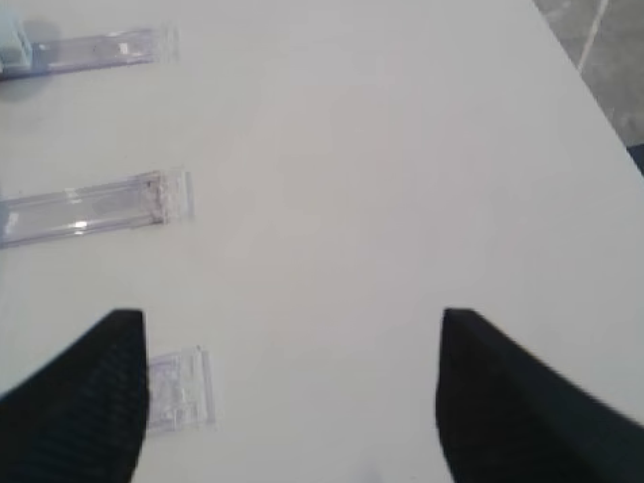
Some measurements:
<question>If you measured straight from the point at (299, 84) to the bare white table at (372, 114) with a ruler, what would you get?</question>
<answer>That's roughly 5.8 cm.</answer>
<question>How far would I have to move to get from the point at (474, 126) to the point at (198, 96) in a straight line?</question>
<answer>~18.8 cm</answer>
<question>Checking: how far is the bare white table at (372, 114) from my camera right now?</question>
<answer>44.1 cm from the camera.</answer>
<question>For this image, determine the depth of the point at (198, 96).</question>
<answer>Looks like 45.2 cm.</answer>
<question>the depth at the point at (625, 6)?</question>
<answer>Somewhere near 173.6 cm.</answer>
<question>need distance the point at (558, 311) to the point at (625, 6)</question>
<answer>I'd say 165.8 cm.</answer>
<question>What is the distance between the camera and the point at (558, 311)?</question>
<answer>Approximately 35.9 cm.</answer>
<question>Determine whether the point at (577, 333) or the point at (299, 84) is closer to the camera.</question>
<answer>The nearer one is the point at (577, 333).</answer>
